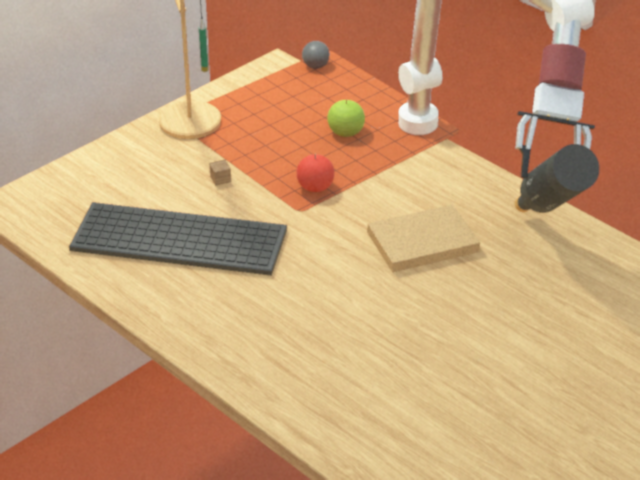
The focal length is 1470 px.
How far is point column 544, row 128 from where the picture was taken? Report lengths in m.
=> 4.44 m
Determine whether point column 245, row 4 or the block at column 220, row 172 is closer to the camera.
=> the block at column 220, row 172
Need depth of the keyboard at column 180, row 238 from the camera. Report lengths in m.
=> 2.55 m
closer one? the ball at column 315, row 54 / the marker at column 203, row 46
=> the marker
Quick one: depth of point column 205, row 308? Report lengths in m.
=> 2.43 m
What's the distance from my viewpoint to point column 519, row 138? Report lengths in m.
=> 2.46 m
